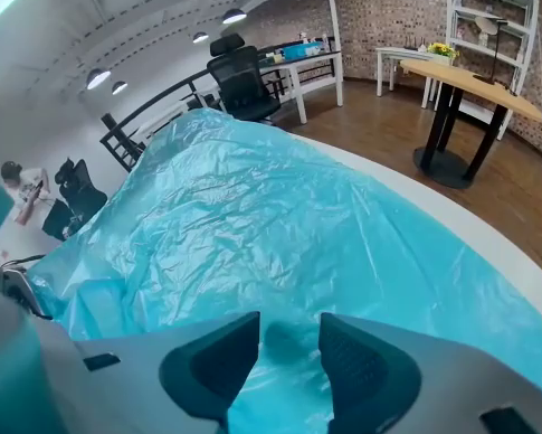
Say the depth of the spot at pixel (382, 140). Answer in a sentence.
That's 1.38 metres.

From the camera, how far is the spot at pixel (430, 106)? Tell me briefly.
Roughly 1.56 metres.

Of the two, the spot at pixel (239, 105) and the spot at pixel (310, 72), which one is farther back? Tell me briefly.
The spot at pixel (310, 72), I'd say.

If I'm looking through this camera, how far away is the spot at pixel (449, 213)? Tell me briefly.
Around 0.10 metres.

